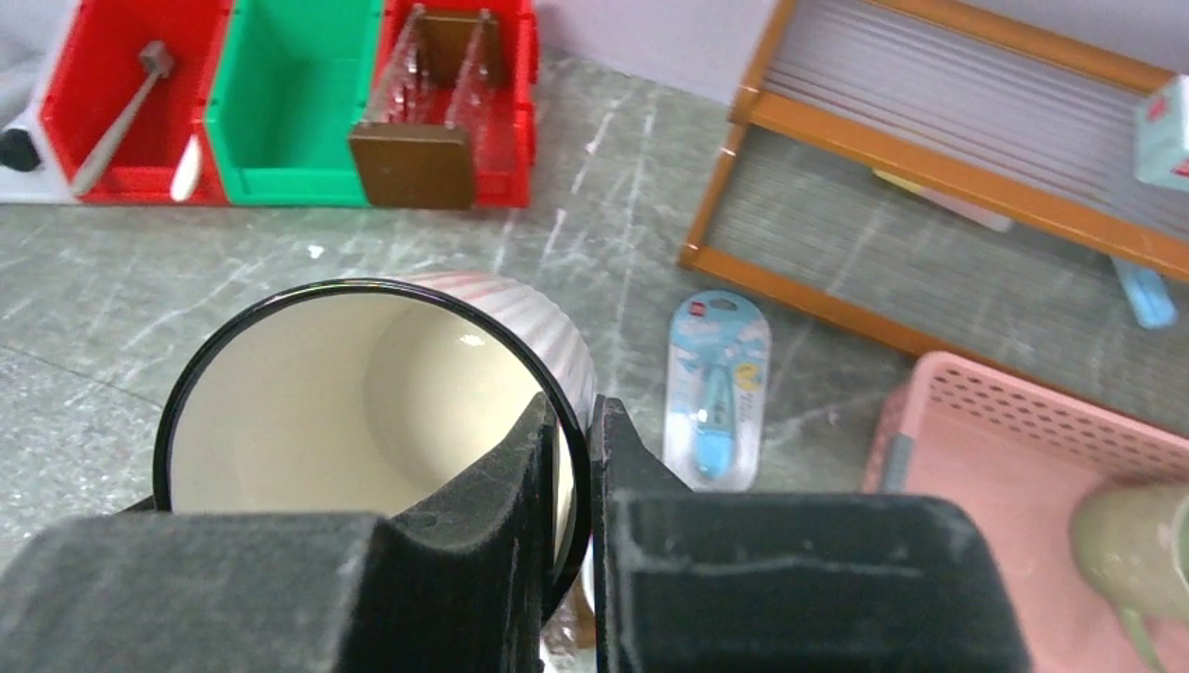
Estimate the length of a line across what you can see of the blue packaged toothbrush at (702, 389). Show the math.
Physical size: about 7.7 cm
Edges: (666, 387), (766, 393)
Size in the image = sqrt((766 - 666)^2 + (393 - 387)^2) = 100 px
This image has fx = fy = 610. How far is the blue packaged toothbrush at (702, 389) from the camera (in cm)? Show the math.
Depth = focal length * physical size / size in the image = 610 * 7.7 / 100 = 47.0 cm
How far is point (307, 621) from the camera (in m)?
0.032
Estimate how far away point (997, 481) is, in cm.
45.2
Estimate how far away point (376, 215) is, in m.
0.516
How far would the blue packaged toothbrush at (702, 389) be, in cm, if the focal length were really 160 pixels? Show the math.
Depth = focal length * physical size / size in the image = 160 * 7.7 / 100 = 12.3 cm
